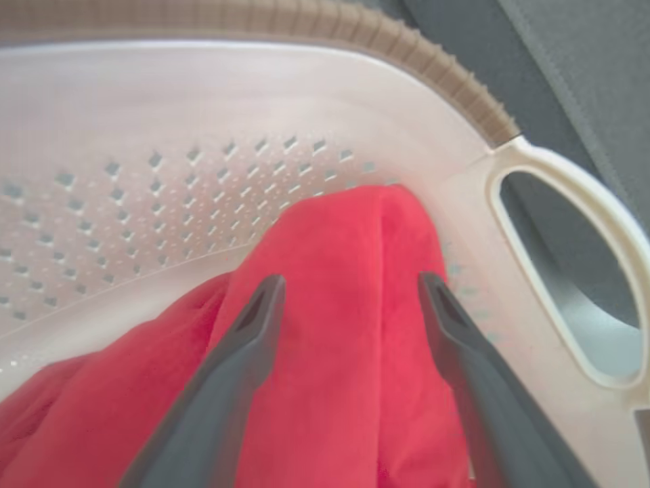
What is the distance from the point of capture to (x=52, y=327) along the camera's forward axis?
0.561 feet

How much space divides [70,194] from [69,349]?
0.10 metres

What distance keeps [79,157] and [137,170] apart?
0.74 inches

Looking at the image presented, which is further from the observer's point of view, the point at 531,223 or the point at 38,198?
the point at 531,223

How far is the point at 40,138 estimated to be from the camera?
0.10 metres

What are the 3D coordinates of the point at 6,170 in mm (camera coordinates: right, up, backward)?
(-90, 21, -99)

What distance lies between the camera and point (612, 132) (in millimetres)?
217

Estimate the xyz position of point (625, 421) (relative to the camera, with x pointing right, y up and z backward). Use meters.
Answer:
(0.118, -0.070, -0.112)

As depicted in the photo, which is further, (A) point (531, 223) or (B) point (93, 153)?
(A) point (531, 223)

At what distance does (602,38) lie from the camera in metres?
0.20

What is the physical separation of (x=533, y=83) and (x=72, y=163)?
0.30m

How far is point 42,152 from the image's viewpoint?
101 mm

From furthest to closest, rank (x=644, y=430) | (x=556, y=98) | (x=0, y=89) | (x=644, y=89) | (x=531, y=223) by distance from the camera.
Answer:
1. (x=531, y=223)
2. (x=556, y=98)
3. (x=644, y=89)
4. (x=644, y=430)
5. (x=0, y=89)

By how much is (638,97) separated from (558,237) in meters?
0.12

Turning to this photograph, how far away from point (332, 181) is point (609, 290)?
0.27 metres

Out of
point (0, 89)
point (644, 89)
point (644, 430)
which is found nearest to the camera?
point (0, 89)

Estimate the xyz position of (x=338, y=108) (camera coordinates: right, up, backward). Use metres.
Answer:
(0.005, 0.052, -0.129)

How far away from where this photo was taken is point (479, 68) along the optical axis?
0.911ft

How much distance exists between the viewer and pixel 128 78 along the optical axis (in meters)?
0.10

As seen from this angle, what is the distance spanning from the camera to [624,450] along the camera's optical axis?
114 millimetres

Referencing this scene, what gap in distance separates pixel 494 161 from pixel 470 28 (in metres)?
0.22

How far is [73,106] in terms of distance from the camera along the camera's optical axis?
0.10 meters
